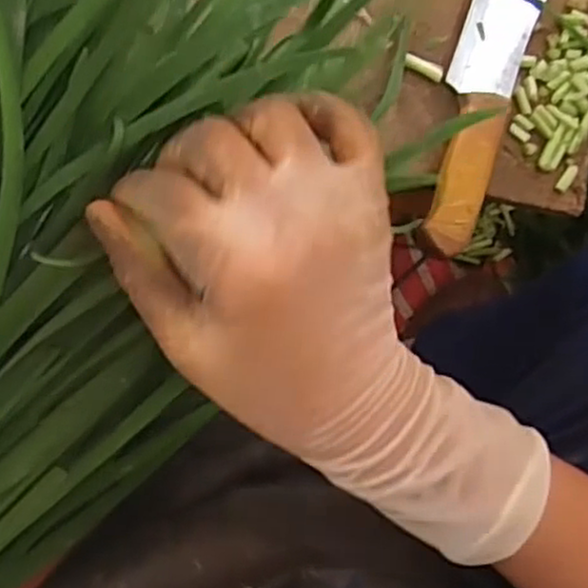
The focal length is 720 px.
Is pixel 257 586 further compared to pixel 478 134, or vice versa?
pixel 478 134

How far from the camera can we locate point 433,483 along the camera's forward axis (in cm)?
25.7

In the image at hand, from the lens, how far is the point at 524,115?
1.653ft

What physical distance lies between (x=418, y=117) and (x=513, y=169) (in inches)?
3.06

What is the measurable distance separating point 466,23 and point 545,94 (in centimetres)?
7.5

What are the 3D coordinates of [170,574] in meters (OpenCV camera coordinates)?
(-0.050, 0.114, 0.293)

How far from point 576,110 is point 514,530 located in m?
0.34

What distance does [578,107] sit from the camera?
19.87 inches

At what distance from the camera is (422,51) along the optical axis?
494mm

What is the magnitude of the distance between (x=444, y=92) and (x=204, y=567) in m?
0.35

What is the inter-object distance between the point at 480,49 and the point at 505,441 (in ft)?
1.04

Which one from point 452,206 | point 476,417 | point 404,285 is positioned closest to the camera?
point 476,417

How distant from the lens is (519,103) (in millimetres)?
503

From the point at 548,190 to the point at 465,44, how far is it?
118mm

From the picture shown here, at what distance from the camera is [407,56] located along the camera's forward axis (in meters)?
0.49

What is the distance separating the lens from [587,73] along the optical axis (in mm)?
507

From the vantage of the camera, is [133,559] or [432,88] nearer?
[133,559]

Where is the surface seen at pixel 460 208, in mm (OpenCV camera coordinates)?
(110, -56, 471)

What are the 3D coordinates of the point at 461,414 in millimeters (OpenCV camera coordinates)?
(62, 45, 266)

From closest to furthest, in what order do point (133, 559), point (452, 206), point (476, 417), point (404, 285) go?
point (476, 417) < point (133, 559) < point (452, 206) < point (404, 285)

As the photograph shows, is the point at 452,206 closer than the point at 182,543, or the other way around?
the point at 182,543

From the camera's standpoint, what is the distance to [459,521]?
26.0 cm

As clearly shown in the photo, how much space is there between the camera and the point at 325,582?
0.928 ft
